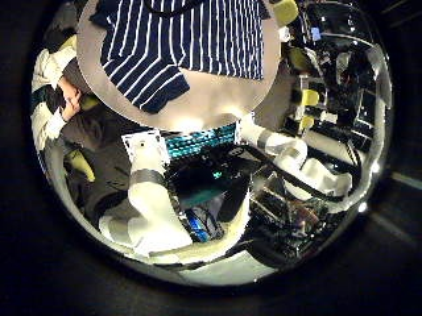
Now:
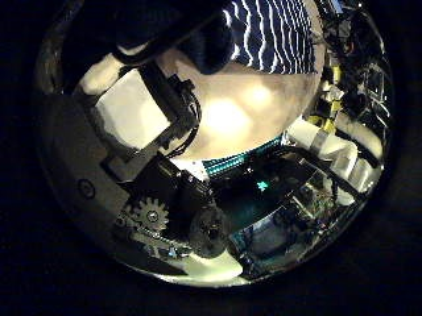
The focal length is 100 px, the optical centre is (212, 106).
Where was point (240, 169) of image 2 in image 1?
[197, 157]
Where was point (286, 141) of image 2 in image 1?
[240, 141]
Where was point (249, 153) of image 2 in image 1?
[205, 144]
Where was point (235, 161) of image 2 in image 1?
[192, 148]
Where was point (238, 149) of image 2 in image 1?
[190, 127]
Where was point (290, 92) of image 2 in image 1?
[232, 95]
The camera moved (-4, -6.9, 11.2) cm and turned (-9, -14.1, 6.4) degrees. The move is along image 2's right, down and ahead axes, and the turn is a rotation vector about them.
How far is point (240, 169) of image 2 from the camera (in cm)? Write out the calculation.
In image 1: (197, 157)
Lens distortion: too large to triangulate
Depth by eye ≈ 31.5 cm
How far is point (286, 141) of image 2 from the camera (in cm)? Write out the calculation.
In image 1: (240, 141)
Lens distortion: too large to triangulate
Depth by eye ≈ 35.4 cm
